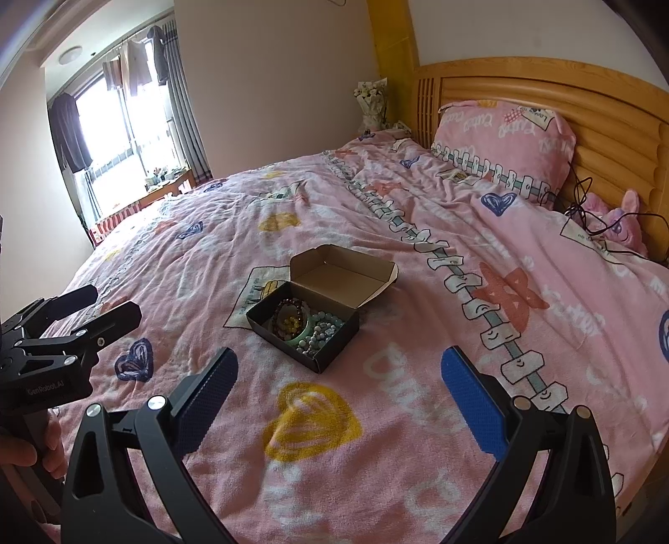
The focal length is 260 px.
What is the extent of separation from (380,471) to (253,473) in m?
0.15

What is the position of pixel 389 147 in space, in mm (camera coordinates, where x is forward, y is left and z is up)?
(1181, -267, 653)

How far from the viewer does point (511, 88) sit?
0.58 metres

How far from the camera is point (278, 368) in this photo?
1.133 ft

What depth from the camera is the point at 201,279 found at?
21.61 inches

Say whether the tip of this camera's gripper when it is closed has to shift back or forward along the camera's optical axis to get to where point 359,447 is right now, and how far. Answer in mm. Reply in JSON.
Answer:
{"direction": "forward", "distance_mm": 107}

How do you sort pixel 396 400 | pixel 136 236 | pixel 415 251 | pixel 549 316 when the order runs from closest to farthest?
pixel 396 400 < pixel 549 316 < pixel 415 251 < pixel 136 236

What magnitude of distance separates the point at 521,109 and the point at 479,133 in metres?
0.21

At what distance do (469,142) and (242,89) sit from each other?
1.67 m

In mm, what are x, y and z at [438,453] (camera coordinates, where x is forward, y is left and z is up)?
(211, -109, -190)

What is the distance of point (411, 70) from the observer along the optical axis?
1.19 m

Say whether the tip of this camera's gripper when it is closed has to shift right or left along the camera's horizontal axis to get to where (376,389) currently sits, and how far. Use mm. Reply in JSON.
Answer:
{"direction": "right", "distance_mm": 48}

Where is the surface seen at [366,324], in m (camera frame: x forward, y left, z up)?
(0.389, -0.045, -0.075)

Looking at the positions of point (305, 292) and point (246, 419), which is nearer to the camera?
point (246, 419)

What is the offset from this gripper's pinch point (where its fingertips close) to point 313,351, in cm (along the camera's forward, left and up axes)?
(22.8, 3.5, -7.1)

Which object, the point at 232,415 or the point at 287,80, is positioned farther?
the point at 287,80

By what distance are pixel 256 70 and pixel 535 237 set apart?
2043 millimetres

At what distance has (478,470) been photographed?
182mm

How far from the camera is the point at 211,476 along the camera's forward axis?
8.65 inches

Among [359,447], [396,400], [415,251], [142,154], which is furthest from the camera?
[142,154]

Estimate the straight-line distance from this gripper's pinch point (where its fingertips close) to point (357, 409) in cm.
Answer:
19.2

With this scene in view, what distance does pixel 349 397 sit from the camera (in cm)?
29.3

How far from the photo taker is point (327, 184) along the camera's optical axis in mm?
888

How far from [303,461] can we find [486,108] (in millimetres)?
1122

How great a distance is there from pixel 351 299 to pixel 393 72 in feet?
6.01

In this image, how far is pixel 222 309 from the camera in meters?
0.45

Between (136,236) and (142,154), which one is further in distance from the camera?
(142,154)
